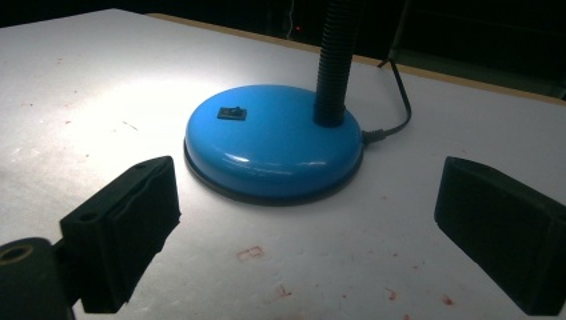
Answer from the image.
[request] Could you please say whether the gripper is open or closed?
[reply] The gripper is open, with its two fingers spread apart.
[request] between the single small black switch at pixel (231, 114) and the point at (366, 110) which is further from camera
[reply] the point at (366, 110)
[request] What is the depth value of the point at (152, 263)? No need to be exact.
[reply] ~151mm
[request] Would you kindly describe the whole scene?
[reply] A lamp with a rounded blue base and a black ribbed neck stands on a white surface with scattered reddish marks. A black cord runs from the back of the base, and a bright patch of light falls on the surface to the left. Dark gripper fingers are visible at both sides, and the background is very dark.
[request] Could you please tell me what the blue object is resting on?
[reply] A white tabletop
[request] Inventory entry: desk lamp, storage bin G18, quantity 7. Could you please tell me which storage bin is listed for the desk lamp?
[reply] The desk lamp is listed in storage bin G18.
